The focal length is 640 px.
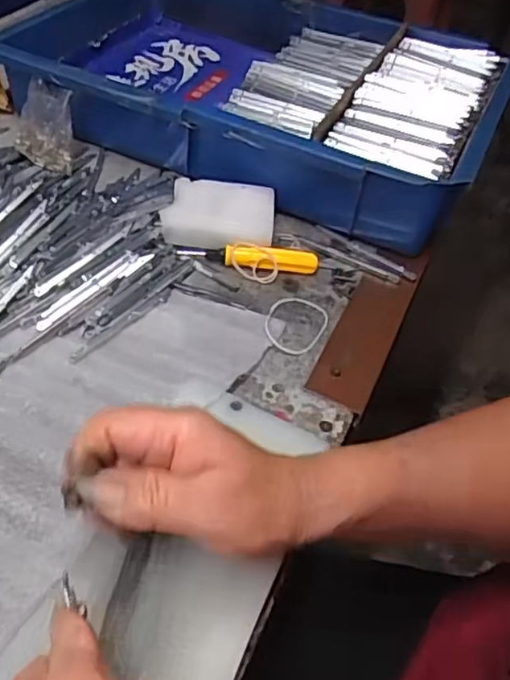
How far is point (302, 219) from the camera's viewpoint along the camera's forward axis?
0.51m

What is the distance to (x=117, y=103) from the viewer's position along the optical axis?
0.49 m

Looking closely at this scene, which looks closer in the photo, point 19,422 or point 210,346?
point 19,422

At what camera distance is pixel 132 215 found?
47.8 centimetres

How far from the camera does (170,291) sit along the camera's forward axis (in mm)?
442

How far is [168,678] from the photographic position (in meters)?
0.29

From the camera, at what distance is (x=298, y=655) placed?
16.84 inches

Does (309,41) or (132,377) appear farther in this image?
(309,41)

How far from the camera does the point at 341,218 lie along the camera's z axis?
1.682 feet

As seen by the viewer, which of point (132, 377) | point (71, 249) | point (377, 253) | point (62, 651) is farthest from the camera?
point (377, 253)

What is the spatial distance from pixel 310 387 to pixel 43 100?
0.31 meters

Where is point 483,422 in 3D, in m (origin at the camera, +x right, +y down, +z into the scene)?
(0.118, 0.041, 0.349)

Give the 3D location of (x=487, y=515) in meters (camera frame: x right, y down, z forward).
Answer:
(0.112, 0.084, 0.330)

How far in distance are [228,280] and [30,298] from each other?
0.14m

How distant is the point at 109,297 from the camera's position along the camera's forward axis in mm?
419

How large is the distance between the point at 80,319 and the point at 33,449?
0.09 metres

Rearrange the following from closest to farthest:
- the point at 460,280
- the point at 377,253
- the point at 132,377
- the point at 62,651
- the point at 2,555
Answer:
the point at 62,651, the point at 2,555, the point at 132,377, the point at 377,253, the point at 460,280

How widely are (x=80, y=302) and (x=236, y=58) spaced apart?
0.40 m

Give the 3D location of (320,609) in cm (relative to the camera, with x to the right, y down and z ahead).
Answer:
(4.1, 17.2, 43.5)

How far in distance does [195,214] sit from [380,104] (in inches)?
7.19

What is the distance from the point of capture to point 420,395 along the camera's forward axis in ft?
3.88

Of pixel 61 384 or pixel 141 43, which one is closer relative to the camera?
pixel 61 384

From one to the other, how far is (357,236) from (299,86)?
6.41 inches
